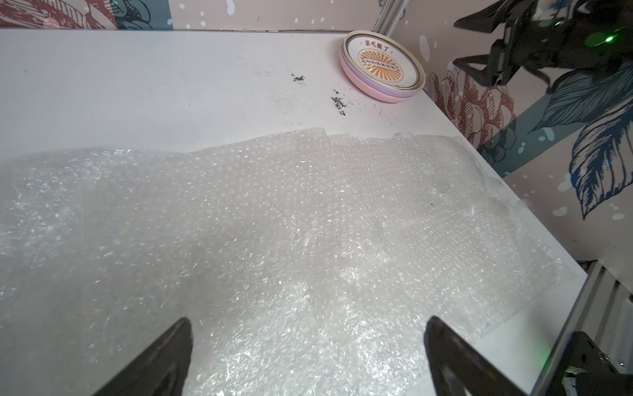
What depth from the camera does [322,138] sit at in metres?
0.400

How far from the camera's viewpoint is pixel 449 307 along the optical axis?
0.324 m

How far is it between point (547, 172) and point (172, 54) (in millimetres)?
760

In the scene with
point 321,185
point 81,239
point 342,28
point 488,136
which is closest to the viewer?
point 81,239

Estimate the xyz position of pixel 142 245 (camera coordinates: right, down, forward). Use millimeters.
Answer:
(-177, 45, 234)

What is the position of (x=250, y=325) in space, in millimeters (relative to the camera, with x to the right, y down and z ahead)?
(-66, 118, 234)

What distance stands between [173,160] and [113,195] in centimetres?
7.1

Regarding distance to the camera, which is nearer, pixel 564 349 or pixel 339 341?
pixel 339 341

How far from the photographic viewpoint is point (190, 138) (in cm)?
31.3

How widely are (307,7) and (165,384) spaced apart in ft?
2.213

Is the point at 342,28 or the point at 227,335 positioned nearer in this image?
the point at 227,335

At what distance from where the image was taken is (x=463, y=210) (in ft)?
1.403

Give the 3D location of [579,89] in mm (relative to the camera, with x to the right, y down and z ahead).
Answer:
(473, -183, 440)

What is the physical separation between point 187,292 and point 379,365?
8.38 inches

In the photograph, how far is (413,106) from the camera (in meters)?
0.555

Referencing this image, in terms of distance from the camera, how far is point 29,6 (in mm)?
321

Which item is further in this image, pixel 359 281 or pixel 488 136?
pixel 488 136

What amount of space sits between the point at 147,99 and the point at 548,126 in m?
0.726

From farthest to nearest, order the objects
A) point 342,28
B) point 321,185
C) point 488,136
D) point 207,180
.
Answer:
1. point 342,28
2. point 488,136
3. point 321,185
4. point 207,180

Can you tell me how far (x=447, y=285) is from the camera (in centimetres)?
33.9

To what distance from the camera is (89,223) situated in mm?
227

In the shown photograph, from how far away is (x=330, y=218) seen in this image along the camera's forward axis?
12.80 inches

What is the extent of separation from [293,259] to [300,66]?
1.246ft
